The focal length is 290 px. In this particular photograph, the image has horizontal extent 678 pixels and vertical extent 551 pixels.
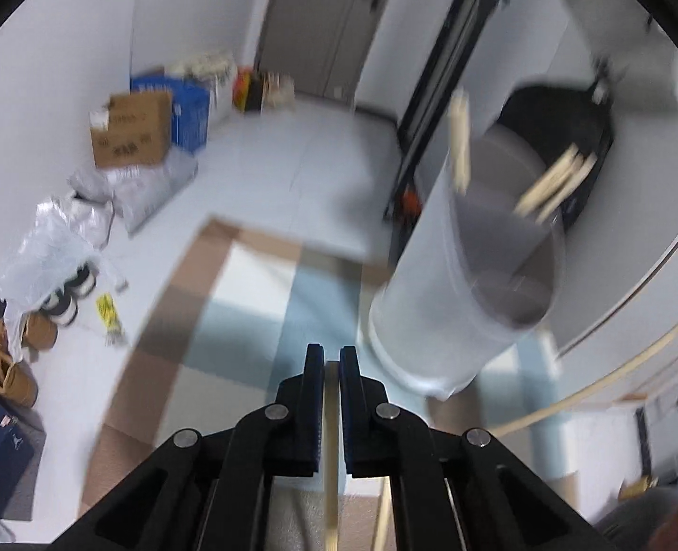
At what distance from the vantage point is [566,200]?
32.4 centimetres

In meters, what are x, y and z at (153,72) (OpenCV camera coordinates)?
(-0.764, -0.866, 0.815)

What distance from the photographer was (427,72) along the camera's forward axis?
1.57 meters

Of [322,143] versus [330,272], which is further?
[322,143]

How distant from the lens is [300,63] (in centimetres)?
179.5

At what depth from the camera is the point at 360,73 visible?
1824 mm

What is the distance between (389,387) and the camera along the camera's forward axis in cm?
21.7

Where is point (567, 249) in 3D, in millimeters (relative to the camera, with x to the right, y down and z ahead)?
(391, -47, 385)

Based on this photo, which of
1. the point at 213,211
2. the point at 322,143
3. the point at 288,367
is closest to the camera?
the point at 288,367

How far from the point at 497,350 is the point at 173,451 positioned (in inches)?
7.22

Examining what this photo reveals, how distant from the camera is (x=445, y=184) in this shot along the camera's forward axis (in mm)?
151

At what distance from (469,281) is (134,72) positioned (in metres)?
1.27

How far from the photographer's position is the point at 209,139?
1.17 m

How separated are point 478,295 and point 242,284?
184 mm

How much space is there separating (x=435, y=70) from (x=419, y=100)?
263 millimetres

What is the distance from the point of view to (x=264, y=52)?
171.8cm

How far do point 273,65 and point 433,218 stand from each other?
2370 mm

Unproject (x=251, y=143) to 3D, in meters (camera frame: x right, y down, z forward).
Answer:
(-0.407, -0.628, 1.241)

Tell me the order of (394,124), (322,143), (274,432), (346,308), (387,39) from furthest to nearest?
(394,124) > (387,39) > (322,143) > (346,308) > (274,432)

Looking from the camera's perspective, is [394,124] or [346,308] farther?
[394,124]

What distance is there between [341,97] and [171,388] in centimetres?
235.3

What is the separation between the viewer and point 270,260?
0.881 ft

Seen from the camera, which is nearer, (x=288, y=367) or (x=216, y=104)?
(x=288, y=367)
